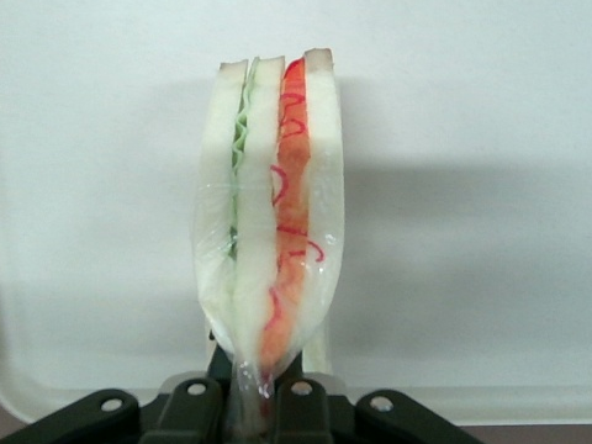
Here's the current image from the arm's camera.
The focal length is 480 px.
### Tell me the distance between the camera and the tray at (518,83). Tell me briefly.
Depth: 23.5 cm.

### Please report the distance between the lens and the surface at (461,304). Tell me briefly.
Approximately 27.1 cm.

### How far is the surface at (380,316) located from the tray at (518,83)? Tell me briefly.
roughly 14.4 cm

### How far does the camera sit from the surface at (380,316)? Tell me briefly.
Looks like 27.3 cm.

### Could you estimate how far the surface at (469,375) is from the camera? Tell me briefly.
28.5 cm from the camera.

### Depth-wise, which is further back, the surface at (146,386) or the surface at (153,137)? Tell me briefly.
The surface at (146,386) is further away.

